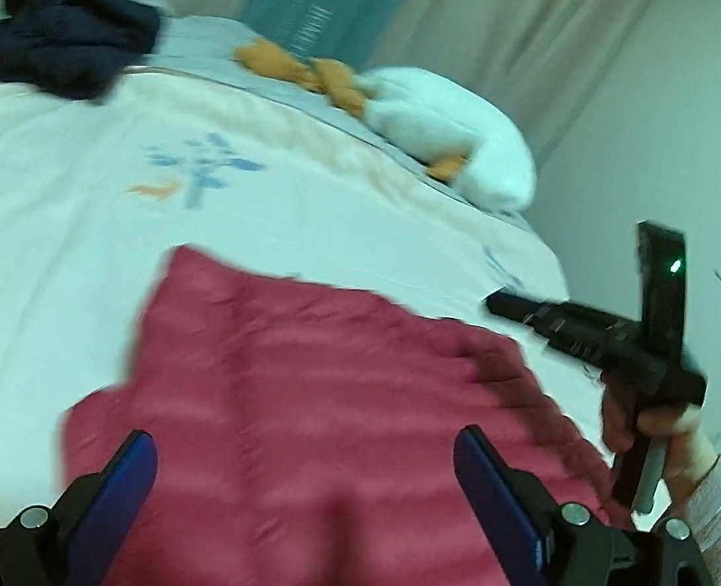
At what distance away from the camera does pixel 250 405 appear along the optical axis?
179mm

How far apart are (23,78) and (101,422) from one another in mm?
577

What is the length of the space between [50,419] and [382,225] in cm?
53.8

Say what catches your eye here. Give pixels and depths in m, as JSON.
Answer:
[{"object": "dark navy garment", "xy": [67, 42], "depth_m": 0.389}, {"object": "red quilted puffer jacket", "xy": [312, 453], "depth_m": 0.171}]

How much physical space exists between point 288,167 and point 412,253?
0.767 ft

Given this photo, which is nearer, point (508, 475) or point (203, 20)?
point (508, 475)

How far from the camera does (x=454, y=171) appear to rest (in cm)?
86.6

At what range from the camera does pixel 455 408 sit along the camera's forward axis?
0.759 feet

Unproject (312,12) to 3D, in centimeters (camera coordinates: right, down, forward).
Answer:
(-12.6, -95.2, 113.7)

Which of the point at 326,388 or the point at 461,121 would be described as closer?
the point at 326,388

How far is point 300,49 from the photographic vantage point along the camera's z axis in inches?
48.35

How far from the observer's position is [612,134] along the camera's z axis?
4.376 feet

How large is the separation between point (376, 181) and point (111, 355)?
0.581 meters

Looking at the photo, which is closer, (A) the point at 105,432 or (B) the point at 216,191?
(A) the point at 105,432

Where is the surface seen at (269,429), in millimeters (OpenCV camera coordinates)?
(-40, 61, 172)

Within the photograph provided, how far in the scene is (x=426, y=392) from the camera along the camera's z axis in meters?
0.229

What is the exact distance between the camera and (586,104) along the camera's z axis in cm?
146.4

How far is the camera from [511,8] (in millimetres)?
1190
